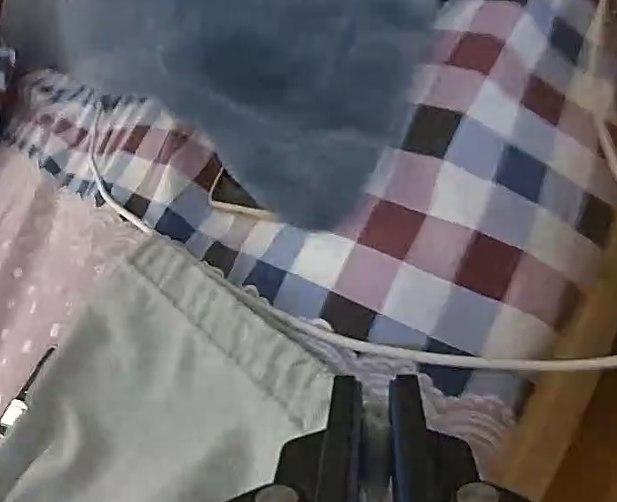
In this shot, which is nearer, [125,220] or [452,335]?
[452,335]

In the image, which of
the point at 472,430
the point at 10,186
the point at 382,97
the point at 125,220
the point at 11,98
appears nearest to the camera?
the point at 472,430

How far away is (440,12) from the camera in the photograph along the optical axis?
0.875 feet

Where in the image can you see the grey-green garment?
[136,415]

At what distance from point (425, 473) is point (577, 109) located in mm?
239

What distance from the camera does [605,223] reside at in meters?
0.24

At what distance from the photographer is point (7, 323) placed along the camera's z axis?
0.42 metres

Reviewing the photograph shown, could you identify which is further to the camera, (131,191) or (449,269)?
(131,191)

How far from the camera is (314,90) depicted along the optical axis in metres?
0.25

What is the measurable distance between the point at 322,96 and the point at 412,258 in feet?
0.28

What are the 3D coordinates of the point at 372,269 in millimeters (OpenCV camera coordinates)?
(28, 8, 239)

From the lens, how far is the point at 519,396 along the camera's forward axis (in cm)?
21.7

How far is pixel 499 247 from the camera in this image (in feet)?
0.75

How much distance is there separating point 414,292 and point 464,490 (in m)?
0.15

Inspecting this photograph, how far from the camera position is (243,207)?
0.31m

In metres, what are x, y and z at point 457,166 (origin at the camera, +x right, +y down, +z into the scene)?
(0.067, -0.038, 0.237)

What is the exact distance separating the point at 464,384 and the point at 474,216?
73 mm

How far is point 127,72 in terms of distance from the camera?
0.32 m
